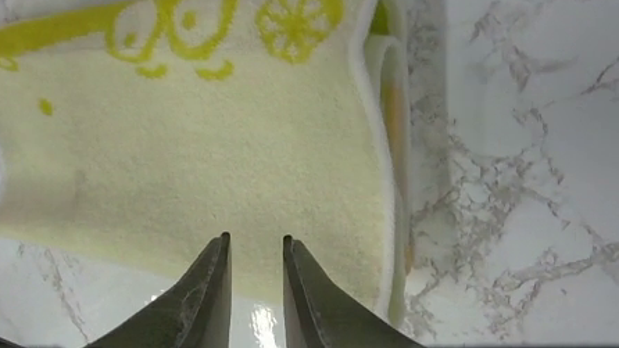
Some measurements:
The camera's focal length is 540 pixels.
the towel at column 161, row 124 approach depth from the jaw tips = 91 mm.
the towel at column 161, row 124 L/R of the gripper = Left.
